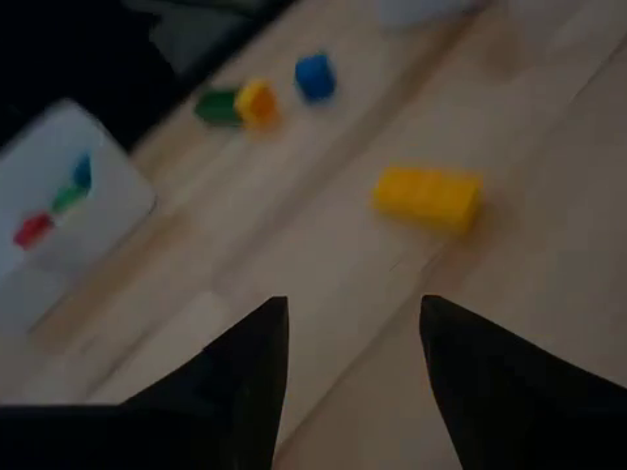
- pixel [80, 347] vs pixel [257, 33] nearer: Pixel [80, 347].
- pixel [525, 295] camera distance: 0.23 m.
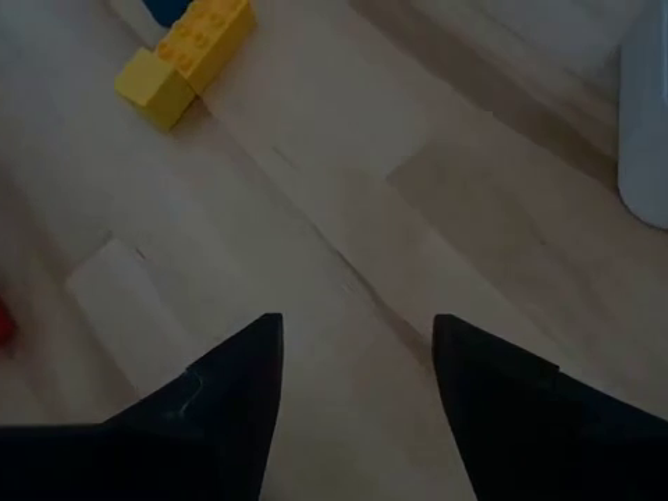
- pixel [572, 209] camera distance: 0.24 m.
